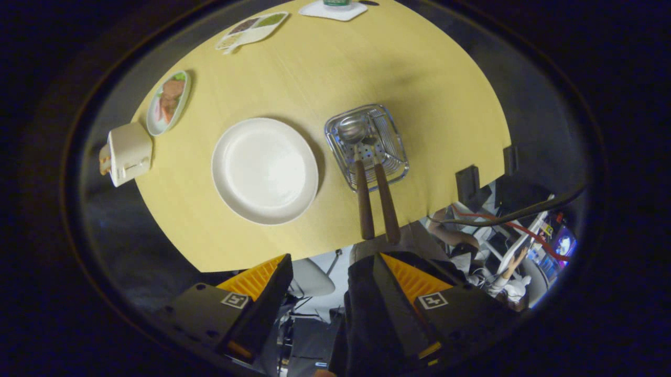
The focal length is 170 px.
How much distance lies between the spot at pixel (x=227, y=262) and the spot at pixel (x=283, y=88), point to point (inches)? Approx. 21.1in.
What distance is there between the spot at pixel (x=456, y=196) and the spot at pixel (x=454, y=161) (inches)? Approx. 3.5in.
Who's closer to the camera, the spot at pixel (x=456, y=196) or the spot at pixel (x=283, y=88)? The spot at pixel (x=283, y=88).
As seen in the photo, which lies farther from the camera: the spot at pixel (x=193, y=181) or the spot at pixel (x=227, y=262)? The spot at pixel (x=227, y=262).
I'd like to know the distance between the spot at pixel (x=484, y=196) and the spot at pixel (x=309, y=254). (Unit: inches) Approx. 17.3in.
Estimate how far from the lens the spot at pixel (x=484, y=196) is. (Unit: inches) Approx. 11.7in.
How far into the scene is the spot at pixel (x=309, y=254), counting from the camera (inches)? Approx. 14.5in.
